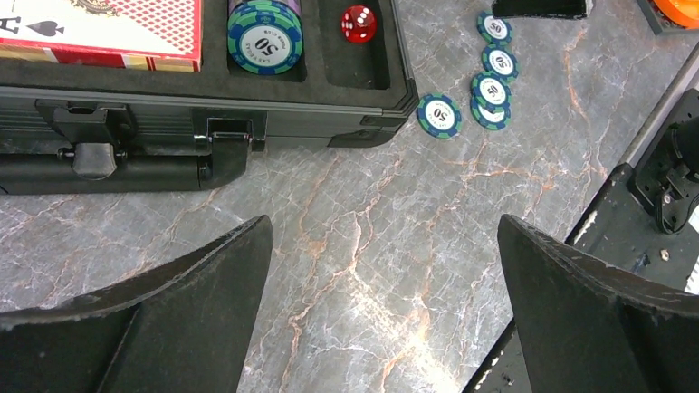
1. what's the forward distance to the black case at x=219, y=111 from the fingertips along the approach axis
6.6 cm
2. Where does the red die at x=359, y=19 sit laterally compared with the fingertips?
1.7 cm to the left
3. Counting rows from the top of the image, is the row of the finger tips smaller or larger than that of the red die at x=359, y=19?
larger
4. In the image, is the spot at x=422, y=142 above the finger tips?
yes
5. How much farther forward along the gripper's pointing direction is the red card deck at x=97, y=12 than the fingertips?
9.2 cm
